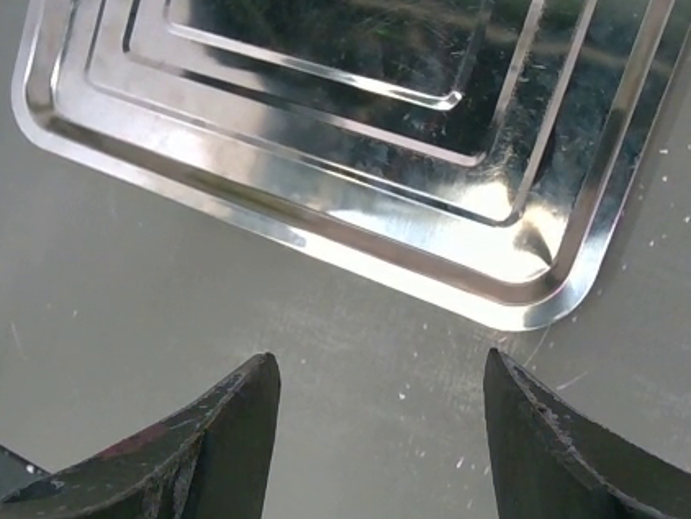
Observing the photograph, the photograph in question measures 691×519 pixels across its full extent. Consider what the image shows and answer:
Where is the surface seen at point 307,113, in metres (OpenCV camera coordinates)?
(-0.019, -0.073, 0.328)

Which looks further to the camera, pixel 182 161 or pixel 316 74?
pixel 182 161

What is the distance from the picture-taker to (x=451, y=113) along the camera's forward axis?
297 millimetres

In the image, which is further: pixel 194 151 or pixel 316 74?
pixel 194 151

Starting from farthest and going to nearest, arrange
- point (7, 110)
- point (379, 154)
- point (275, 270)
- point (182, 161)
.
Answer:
point (7, 110)
point (182, 161)
point (275, 270)
point (379, 154)

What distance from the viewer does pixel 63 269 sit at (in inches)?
15.61

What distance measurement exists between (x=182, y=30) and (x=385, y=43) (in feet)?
0.392

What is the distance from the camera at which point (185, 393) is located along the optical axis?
14.20 inches

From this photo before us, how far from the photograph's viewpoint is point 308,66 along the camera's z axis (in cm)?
32.8

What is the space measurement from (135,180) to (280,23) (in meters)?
0.117

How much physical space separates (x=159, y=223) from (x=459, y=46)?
0.188 meters

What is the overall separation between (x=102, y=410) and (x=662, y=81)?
0.343 metres

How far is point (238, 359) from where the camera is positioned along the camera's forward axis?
0.347 meters

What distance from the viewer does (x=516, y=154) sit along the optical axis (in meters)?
0.285

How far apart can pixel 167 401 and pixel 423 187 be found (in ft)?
0.617

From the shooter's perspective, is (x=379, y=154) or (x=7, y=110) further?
(x=7, y=110)

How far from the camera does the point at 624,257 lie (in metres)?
0.266

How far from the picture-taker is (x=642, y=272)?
0.864 feet

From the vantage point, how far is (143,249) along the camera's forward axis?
37.1 centimetres

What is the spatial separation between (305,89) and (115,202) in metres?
0.133

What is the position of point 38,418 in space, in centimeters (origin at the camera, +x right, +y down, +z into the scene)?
(-18.8, 9.8, 40.6)

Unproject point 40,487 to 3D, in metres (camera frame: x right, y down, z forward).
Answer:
(-0.037, 0.027, 0.079)

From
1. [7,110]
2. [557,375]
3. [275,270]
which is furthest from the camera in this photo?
[7,110]
